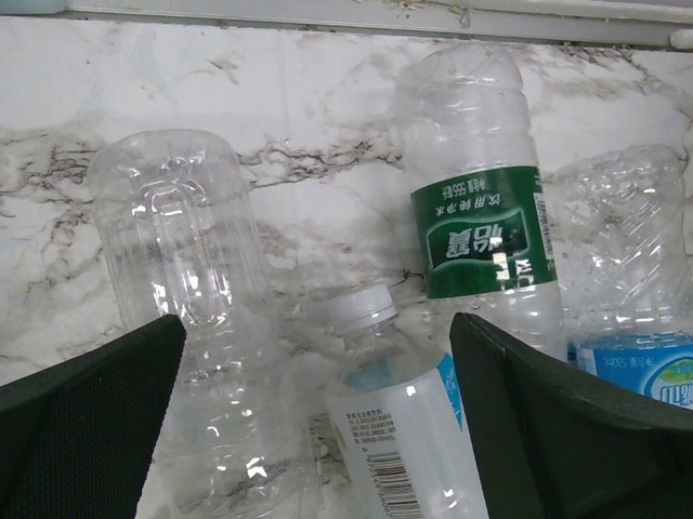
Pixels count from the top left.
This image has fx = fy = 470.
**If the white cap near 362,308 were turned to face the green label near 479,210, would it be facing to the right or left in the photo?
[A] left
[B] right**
[B]

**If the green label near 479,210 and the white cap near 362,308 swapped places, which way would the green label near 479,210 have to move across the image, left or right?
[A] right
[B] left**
[B]

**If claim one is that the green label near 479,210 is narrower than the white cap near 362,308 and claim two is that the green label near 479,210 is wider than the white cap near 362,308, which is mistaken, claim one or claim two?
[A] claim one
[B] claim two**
[A]

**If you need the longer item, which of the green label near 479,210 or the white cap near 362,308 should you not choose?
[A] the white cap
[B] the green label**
[A]

